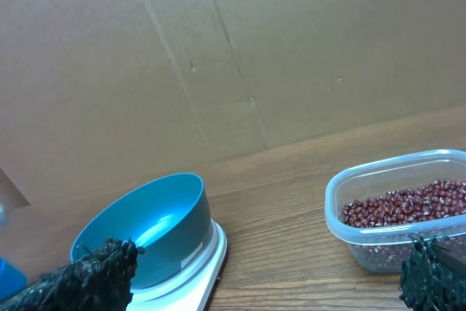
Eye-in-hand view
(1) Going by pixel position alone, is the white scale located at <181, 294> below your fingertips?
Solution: Yes.
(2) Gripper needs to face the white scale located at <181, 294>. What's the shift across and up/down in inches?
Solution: Jog 4.1in to the left and 7.9in down.
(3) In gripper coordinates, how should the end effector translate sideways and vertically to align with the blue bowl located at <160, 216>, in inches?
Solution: Move the gripper 6.8in to the left and 7.4in down.
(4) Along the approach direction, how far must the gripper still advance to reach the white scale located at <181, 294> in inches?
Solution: Looks like 5.8in.
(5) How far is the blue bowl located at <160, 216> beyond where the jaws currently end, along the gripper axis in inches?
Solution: Around 10.7in forward.
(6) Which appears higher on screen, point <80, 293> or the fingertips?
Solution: In the image, the fingertips appear higher than point <80, 293>.
